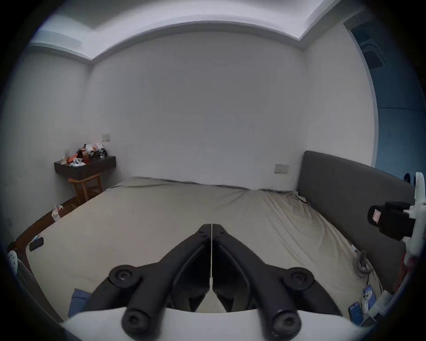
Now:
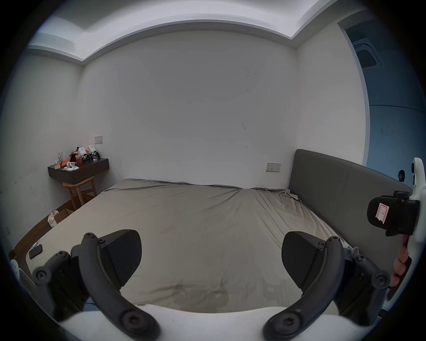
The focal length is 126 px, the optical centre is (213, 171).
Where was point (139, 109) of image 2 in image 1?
[148, 108]
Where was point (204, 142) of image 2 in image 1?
[213, 141]
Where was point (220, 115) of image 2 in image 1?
[229, 115]
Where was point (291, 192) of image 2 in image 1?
[299, 194]
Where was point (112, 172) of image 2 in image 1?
[119, 170]
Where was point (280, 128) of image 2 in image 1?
[289, 129]
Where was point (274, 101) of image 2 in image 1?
[282, 102]
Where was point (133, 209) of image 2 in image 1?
[138, 207]
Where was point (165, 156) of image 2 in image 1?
[172, 155]
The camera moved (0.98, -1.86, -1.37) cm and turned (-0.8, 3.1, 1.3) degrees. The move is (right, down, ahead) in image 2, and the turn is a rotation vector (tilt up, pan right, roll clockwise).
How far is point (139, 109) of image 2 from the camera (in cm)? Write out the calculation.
Match in image 1: (148, 108)
Lens distortion: too large to triangulate
Depth ≈ 111.2 cm
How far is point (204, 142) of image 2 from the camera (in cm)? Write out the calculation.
Match in image 1: (213, 141)
Lens distortion: small
Corrected for the turn = (213, 141) rotated by (0.8, -3.1, -1.3) degrees = (205, 139)
Disparity in y = 139 − 142 = -3 px, too small to triangulate
Depth ≈ 123.1 cm
